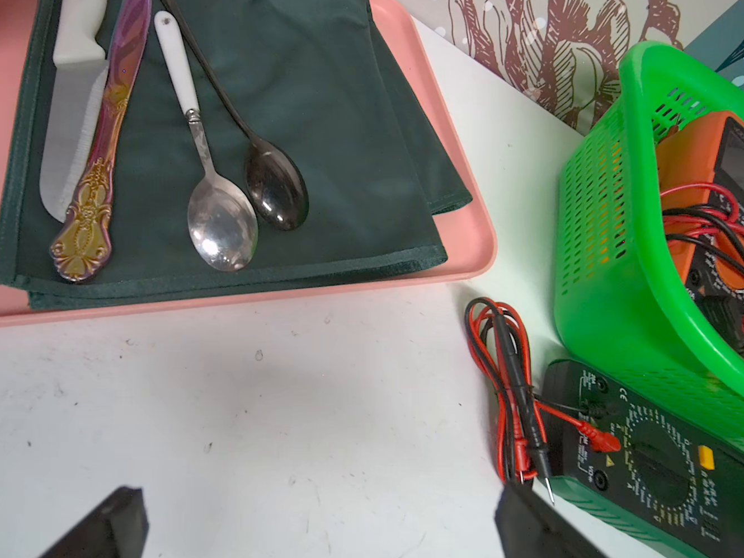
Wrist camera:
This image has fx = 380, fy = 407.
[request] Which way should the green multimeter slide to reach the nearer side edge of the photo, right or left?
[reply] right
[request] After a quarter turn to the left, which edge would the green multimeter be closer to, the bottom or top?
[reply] top
